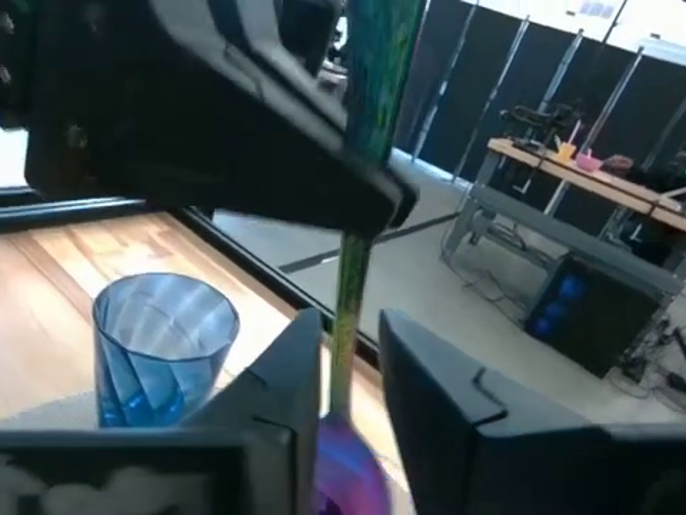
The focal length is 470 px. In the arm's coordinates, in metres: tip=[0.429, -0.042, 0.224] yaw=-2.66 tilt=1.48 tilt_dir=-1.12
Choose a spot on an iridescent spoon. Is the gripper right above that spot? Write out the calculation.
Iridescent spoon: pixel (385, 40)
Spot straight below the gripper: (360, 331)
Error right in the image ≈ -0.013 m (measured parallel to the ground, though from here the point appears right of the landing spot)
Error up in the image ≈ 0.006 m
Image right, in the arm's axes = (cos(yaw), sin(yaw)) = (cos(-2.66), sin(-2.66)) = (-0.886, -0.463)
Image up, in the arm's axes = (-sin(yaw), cos(yaw)) = (0.463, -0.886)
Move = error right × image right + error up × image up = -0.013 × (-0.886, -0.463) + 0.006 × (0.463, -0.886) = (0.014, 0.001) m
New position = tip + move = (0.429, -0.042) + (0.014, 0.001) = (0.443, -0.041) m
Length of the move = √(0.014² + 0.001²) = 0.014 m
Lined up (within 0.02 m)? 0.014 < 0.02, so yes
